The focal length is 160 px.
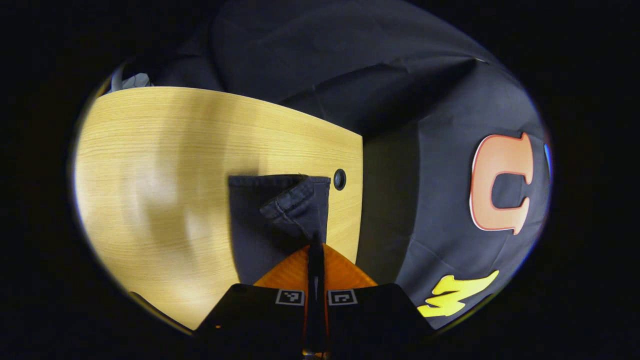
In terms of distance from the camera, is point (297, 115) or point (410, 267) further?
point (410, 267)

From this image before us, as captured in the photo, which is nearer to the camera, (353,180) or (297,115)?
(297,115)

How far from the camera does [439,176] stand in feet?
1.160

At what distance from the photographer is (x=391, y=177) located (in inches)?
18.37

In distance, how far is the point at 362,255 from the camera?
0.571 metres

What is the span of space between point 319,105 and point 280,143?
16.50 inches

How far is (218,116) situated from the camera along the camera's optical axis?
169 millimetres

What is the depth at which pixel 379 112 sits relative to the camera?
493 millimetres

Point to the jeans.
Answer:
(255, 220)

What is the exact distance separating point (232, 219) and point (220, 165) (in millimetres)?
82

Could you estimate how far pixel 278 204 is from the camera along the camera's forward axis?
13.1 centimetres

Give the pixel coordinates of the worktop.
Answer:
(165,165)

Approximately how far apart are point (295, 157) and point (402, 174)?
330mm

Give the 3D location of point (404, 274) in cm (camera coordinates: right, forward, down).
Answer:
(31.8, 43.9, 38.5)

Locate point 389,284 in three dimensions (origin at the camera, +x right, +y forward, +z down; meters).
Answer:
(0.039, 0.065, 0.064)

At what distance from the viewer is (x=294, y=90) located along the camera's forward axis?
514 mm

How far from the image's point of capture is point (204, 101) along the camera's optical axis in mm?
146

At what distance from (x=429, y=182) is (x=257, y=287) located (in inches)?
18.57

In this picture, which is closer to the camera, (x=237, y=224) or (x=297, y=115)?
(x=237, y=224)
